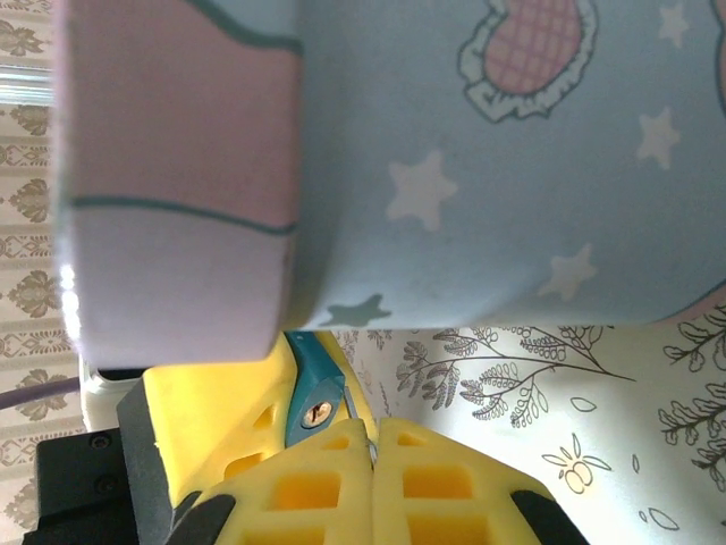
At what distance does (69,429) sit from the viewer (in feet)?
1.996

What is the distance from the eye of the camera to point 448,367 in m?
0.146

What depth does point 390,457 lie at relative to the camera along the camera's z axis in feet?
0.241

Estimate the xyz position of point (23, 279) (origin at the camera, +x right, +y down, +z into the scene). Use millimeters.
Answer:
(-492, 11, 628)

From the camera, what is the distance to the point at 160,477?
10.1 cm

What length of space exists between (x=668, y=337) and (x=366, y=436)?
57mm

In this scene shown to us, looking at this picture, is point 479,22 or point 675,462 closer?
point 479,22

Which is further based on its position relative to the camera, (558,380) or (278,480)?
(558,380)

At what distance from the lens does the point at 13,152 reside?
0.658 m

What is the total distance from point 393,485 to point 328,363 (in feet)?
0.133

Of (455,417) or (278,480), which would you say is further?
(455,417)

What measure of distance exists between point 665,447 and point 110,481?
146 mm

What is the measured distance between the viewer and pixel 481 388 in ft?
0.427

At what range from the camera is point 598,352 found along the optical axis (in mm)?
91

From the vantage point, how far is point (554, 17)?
1.93 inches

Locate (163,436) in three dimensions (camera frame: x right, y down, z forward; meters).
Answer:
(-0.045, 0.037, 0.098)

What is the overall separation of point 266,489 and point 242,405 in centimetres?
3.4
